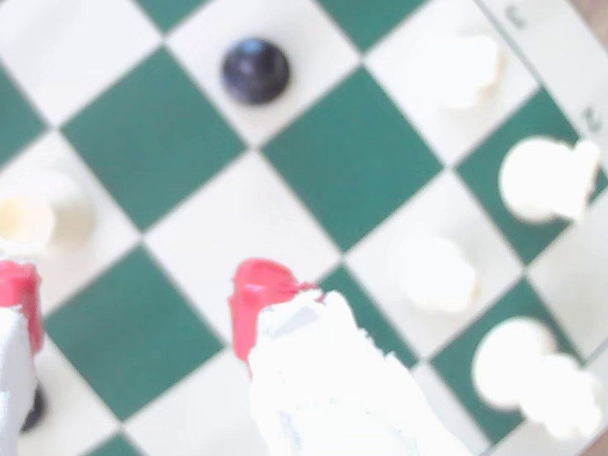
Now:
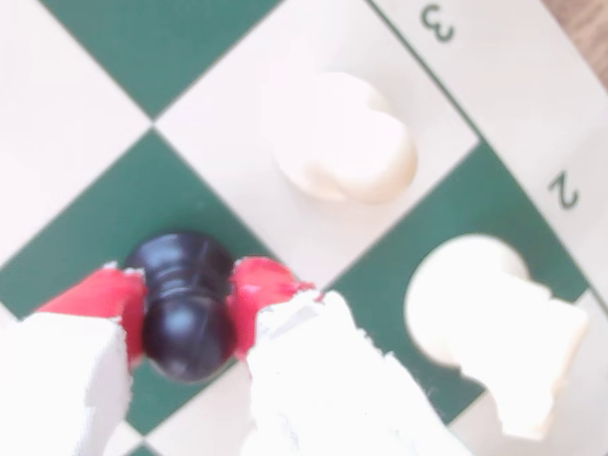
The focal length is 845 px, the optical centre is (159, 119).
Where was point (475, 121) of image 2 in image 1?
[537, 72]
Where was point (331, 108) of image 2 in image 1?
[460, 47]
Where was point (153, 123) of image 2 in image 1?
[363, 60]
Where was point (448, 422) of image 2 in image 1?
[528, 265]
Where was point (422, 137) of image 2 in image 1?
[507, 80]
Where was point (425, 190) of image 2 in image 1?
[509, 111]
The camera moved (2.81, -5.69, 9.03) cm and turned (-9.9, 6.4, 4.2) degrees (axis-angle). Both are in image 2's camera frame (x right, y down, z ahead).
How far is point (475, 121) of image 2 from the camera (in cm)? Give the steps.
In image 1: (537, 72)
Lens distortion: too large to triangulate
Depth ≈ 12.6 cm
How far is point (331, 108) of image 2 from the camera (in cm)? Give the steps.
In image 1: (460, 47)
Lens distortion: too large to triangulate
Depth ≈ 11.3 cm
